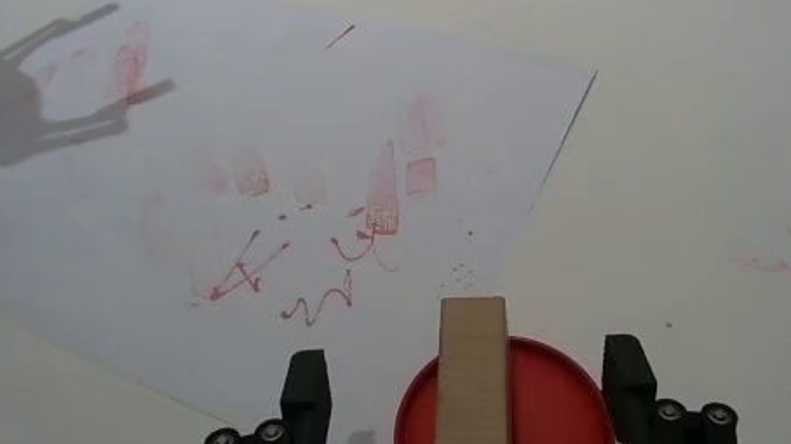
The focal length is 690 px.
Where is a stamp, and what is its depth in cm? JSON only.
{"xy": [471, 387], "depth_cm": 17.7}
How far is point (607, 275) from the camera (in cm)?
25.3
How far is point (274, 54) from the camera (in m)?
0.356
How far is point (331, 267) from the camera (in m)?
0.263
